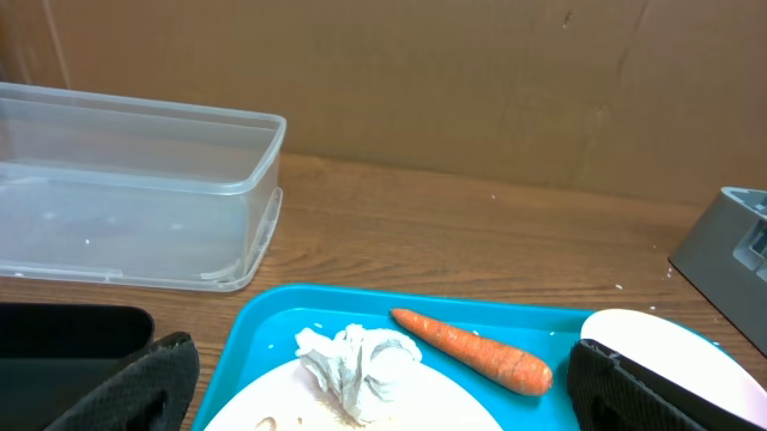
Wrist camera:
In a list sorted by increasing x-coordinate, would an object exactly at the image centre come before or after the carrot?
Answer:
before
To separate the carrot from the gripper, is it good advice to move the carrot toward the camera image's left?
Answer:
no
